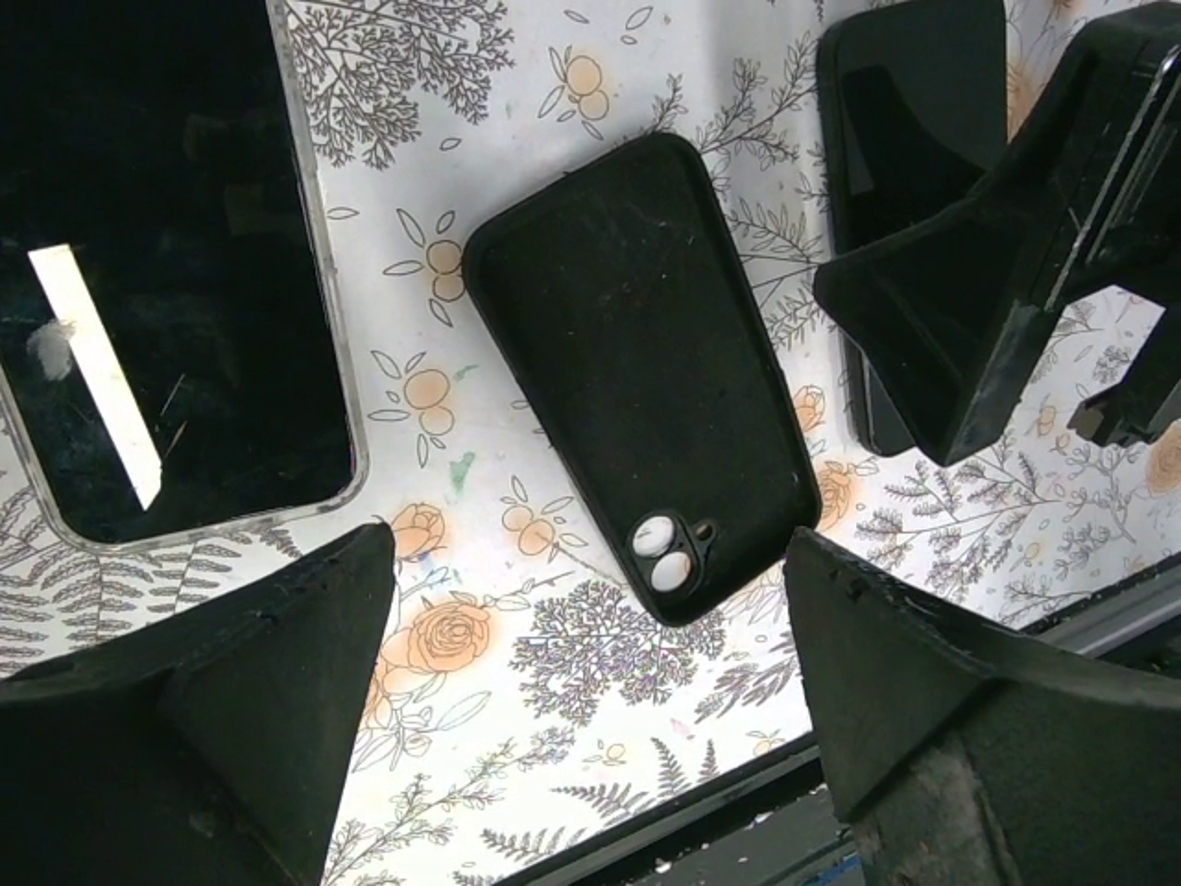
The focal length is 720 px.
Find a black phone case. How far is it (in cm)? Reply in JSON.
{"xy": [609, 287], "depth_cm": 21.2}
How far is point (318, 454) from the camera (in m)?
0.188
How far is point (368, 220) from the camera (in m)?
0.183
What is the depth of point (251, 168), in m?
0.160
